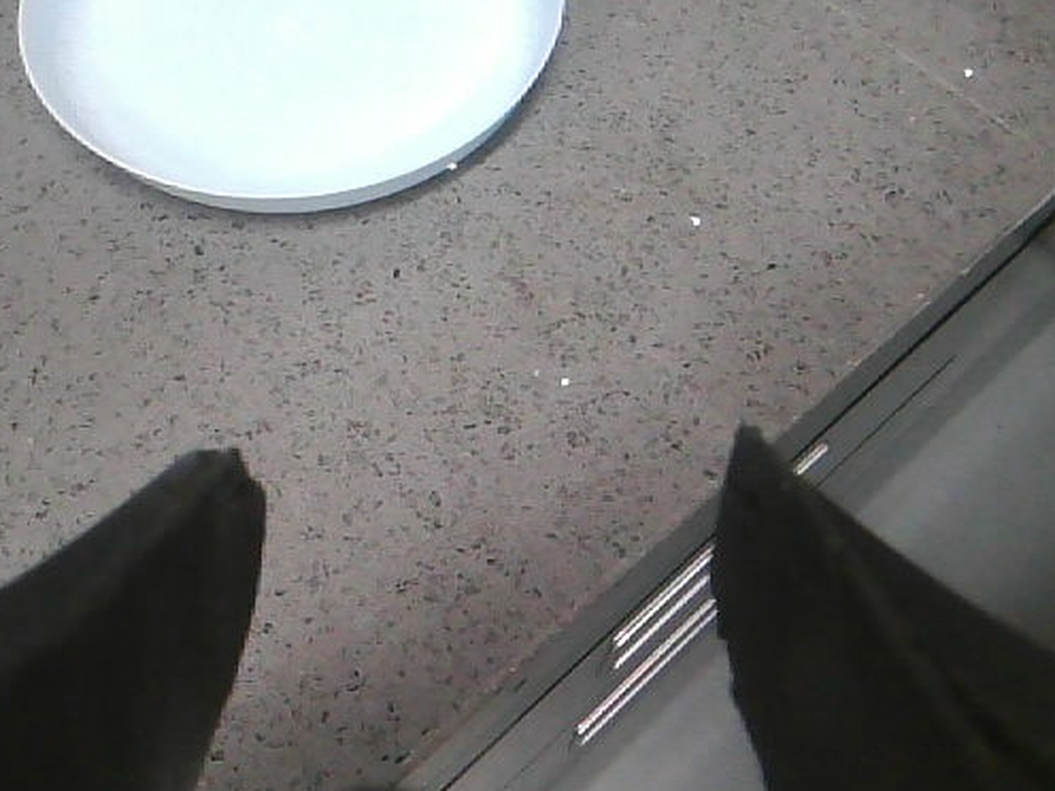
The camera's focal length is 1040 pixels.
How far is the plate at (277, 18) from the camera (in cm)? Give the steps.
True span ≈ 18.2 cm
Edges: (20, 20), (560, 20)
Span in the image = 560 - 20 = 540 px
Distance from the camera = focal length * true span / span in the image = 1040 * 18.2 / 540 = 35.1 cm
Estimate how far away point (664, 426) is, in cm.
29.4
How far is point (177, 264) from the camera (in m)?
0.323
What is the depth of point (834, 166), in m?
0.344
